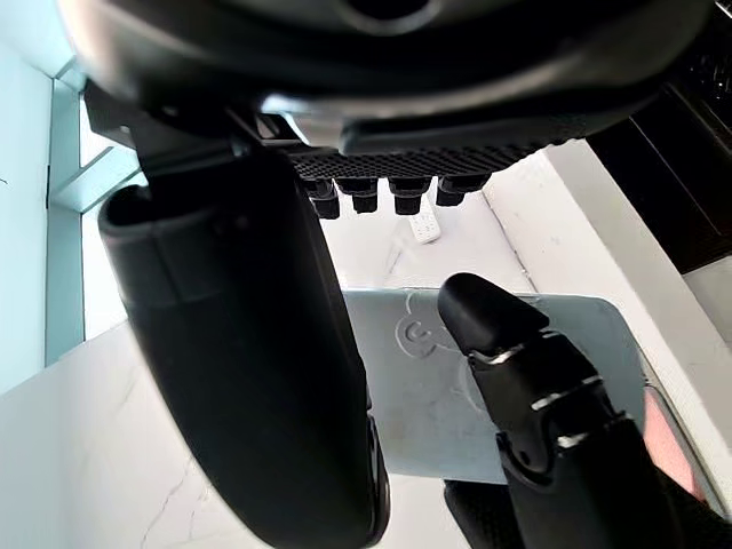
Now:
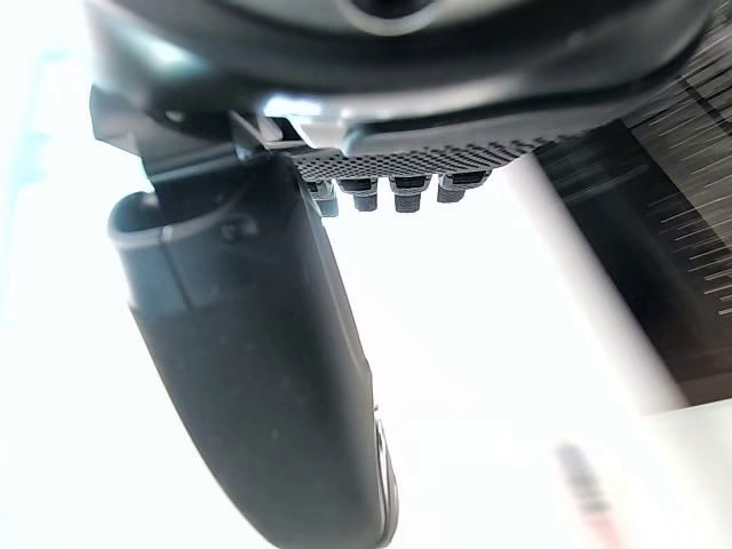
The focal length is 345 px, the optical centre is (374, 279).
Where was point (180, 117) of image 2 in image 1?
on the gripper
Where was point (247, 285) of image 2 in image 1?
on the gripper
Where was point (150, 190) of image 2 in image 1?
on the gripper
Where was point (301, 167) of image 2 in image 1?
on the gripper
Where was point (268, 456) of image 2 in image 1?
on the gripper
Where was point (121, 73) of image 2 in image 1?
on the gripper
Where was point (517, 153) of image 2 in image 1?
on the gripper
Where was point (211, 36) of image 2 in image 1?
on the gripper
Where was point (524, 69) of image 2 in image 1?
on the gripper
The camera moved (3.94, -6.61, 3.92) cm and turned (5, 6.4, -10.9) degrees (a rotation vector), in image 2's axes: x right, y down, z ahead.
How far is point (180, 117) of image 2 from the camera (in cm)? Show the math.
Match in image 1: it moves with the camera, so can't triangulate
Estimated depth ≈ 4.8 cm
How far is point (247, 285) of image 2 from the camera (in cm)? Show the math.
Match in image 1: it moves with the camera, so can't triangulate
Estimated depth ≈ 4.8 cm
